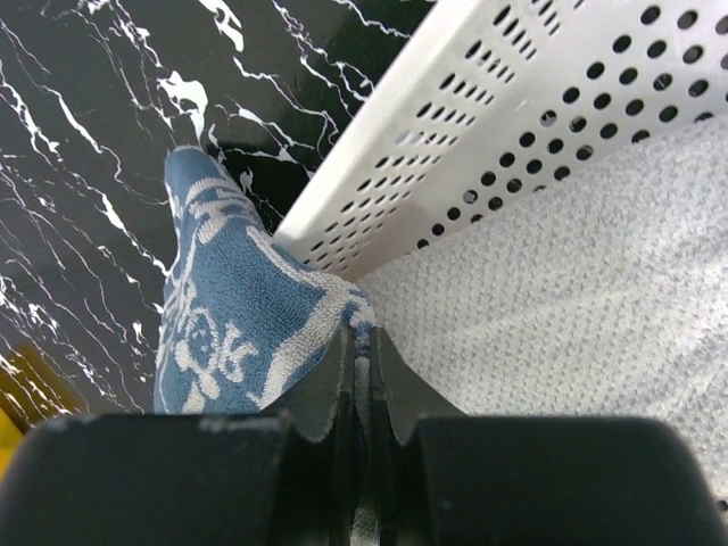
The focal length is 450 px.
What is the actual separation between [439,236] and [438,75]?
105 millimetres

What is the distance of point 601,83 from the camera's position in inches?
6.95

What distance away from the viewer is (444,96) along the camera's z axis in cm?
14.9

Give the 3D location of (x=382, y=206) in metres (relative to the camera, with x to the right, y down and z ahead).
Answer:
(0.006, -0.033, 0.203)

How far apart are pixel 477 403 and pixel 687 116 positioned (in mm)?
143

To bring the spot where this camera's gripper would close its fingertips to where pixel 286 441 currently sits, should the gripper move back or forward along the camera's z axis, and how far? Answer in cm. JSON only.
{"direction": "back", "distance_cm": 11.5}

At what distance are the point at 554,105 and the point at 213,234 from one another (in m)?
0.15

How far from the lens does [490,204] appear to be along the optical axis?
0.707ft

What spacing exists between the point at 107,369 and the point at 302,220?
362mm

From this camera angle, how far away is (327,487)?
2.19 inches

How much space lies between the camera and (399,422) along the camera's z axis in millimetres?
72

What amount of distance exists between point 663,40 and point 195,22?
231 mm

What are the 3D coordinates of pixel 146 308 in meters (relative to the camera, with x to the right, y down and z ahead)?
(-0.182, 0.025, 0.363)

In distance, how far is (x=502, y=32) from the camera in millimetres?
138

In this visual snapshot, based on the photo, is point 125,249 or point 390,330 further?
point 125,249

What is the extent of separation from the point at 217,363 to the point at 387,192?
99 mm

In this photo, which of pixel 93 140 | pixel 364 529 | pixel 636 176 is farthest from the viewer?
pixel 93 140

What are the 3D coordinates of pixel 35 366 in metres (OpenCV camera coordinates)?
(-0.366, 0.098, 0.484)

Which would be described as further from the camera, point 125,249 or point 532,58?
point 125,249

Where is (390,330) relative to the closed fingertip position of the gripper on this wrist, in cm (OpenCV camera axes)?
(1.2, 0.4, 5.2)

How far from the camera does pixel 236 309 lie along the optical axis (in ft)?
0.53

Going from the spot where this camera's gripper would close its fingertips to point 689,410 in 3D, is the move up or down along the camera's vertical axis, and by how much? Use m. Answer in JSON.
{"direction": "down", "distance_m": 0.030}

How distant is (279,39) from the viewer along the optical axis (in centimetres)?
23.1

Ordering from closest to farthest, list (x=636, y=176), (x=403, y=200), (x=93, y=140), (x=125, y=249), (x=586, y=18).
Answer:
1. (x=636, y=176)
2. (x=586, y=18)
3. (x=403, y=200)
4. (x=93, y=140)
5. (x=125, y=249)

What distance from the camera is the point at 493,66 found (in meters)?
0.16

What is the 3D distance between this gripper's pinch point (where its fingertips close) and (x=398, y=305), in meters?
0.05

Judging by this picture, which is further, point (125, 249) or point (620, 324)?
point (125, 249)
